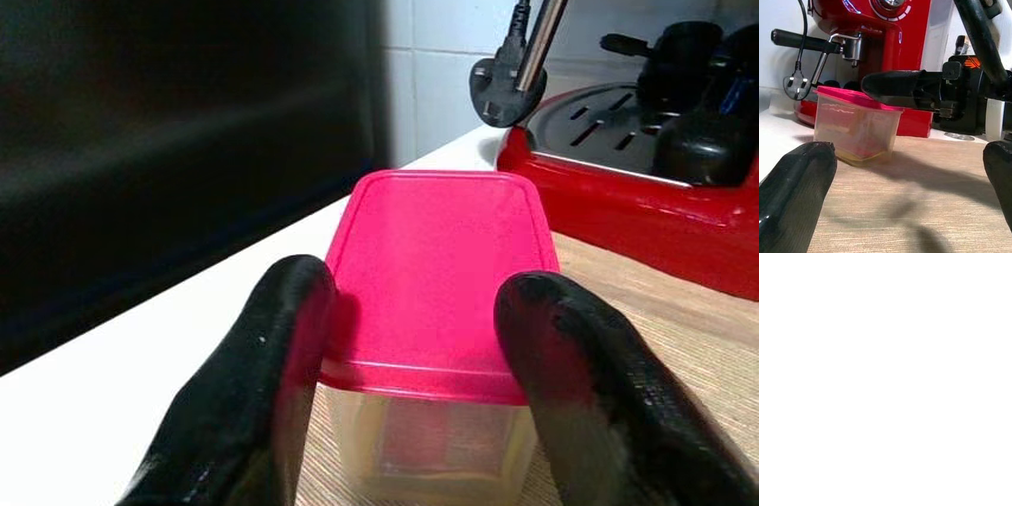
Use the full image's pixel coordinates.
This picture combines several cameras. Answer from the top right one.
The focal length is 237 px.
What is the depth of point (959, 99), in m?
0.17
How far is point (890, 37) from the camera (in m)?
0.41
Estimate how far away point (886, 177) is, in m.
0.22
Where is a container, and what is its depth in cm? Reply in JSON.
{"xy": [858, 123], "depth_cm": 23.8}
